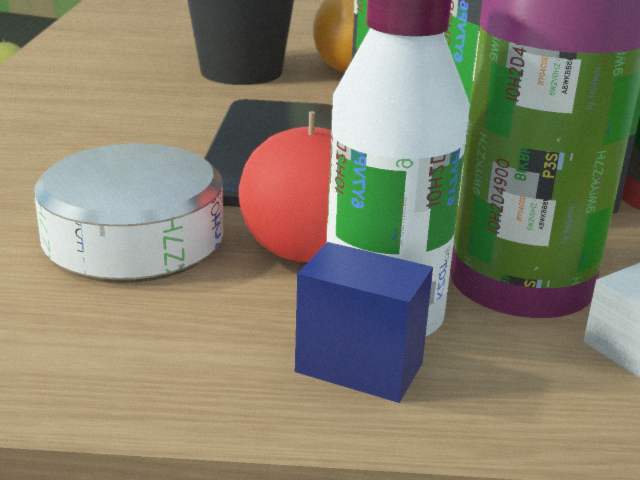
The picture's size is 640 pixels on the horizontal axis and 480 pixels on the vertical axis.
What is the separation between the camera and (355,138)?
1.051ft

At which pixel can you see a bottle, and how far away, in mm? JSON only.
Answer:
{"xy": [400, 142], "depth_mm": 314}

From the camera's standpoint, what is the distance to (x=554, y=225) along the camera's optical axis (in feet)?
1.16

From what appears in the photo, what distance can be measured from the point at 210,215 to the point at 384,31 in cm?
12.9

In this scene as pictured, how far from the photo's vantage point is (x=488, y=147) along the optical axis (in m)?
0.35

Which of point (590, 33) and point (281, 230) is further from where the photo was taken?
point (281, 230)

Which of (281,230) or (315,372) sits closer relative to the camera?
(315,372)

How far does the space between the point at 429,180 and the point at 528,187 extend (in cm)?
4.9

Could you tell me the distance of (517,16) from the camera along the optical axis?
325 millimetres

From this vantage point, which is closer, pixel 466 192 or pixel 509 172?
pixel 509 172

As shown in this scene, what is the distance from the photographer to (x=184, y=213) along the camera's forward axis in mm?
381

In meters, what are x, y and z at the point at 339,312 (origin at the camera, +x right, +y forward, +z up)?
(0.007, 0.314, -0.026)

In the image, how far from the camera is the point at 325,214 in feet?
1.23

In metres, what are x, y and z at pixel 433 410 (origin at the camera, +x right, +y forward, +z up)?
(0.041, 0.318, -0.062)

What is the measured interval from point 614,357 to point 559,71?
115 mm

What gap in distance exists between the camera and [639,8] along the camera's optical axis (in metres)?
0.32

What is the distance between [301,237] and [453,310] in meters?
0.07

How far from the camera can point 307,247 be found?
385 mm
